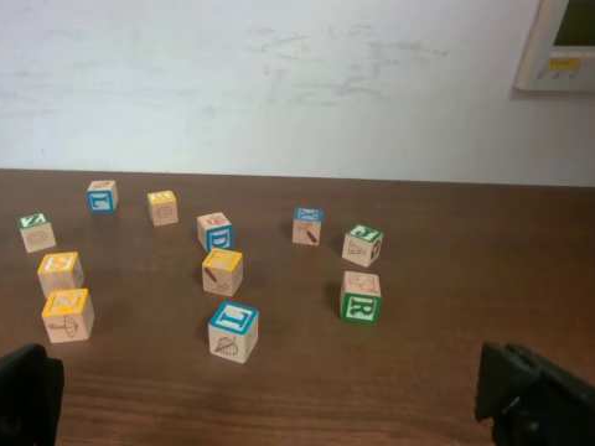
Operator: How far off is the green-faced cube at x=360, y=292 from the hand's fingertips?
Robot: 26.4 centimetres
Operator: fingers to the blue-faced cube at x=215, y=227 how far
Robot: 34.1 centimetres
Operator: Estimate the camera's range to the wooden cube at x=68, y=314.
Robot: 31.5 centimetres
Operator: Sideways distance, fingertips to the wooden cube at x=68, y=314?
Robot: left: 14.2 centimetres
